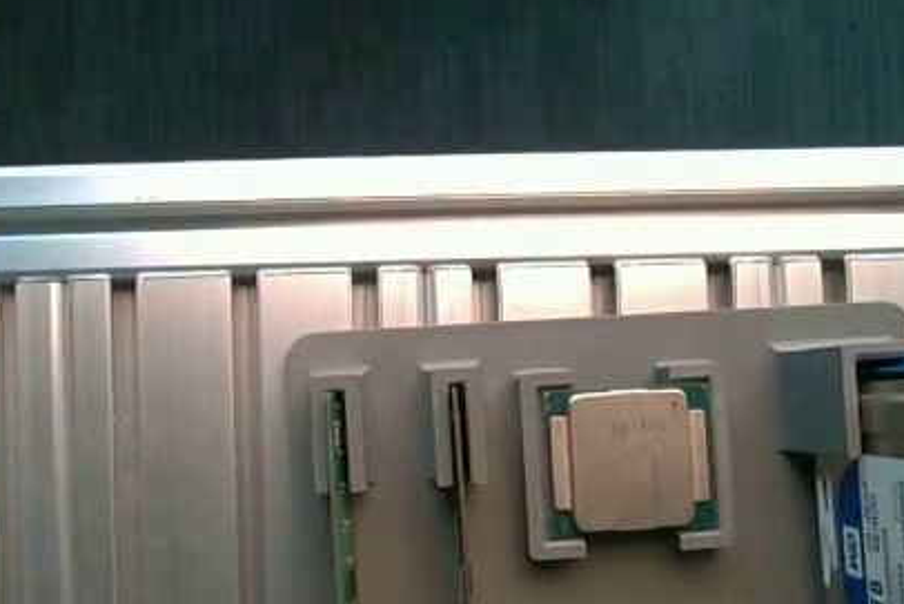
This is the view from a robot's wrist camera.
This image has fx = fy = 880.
To grasp the square silver processor chip @ (633,480), what opening width is needed?
1. 0.9 centimetres 2. 1.9 centimetres 3. 3.8 centimetres
Answer:
3. 3.8 centimetres
